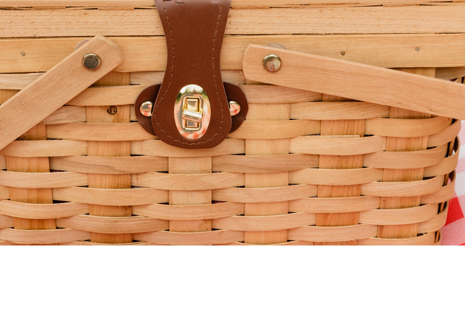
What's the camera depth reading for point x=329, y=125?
698 mm

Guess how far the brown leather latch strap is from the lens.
674 mm

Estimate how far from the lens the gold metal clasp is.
683 mm

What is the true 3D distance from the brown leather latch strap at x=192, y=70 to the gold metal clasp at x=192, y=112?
27 mm

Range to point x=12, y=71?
682 mm

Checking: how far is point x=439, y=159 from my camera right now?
718 mm

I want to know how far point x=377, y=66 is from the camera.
678 mm

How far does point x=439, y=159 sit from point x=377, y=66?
87 mm

